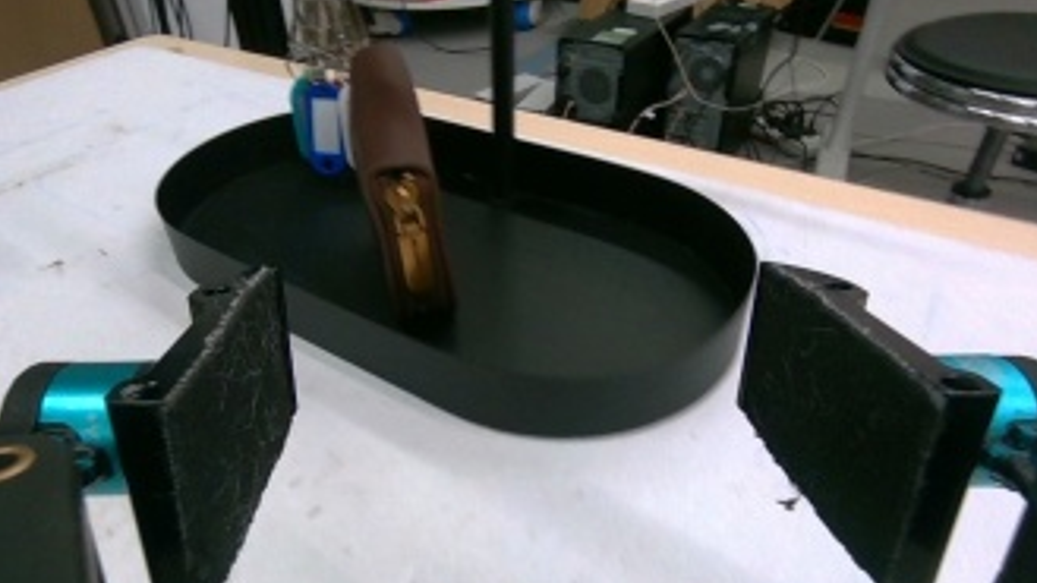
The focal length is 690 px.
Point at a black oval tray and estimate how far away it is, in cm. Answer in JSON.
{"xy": [603, 263], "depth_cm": 31.8}
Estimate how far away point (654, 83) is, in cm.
156.3
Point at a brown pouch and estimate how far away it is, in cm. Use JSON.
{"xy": [392, 149], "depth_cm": 23.4}
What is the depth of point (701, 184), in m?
0.379
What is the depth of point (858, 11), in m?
2.236
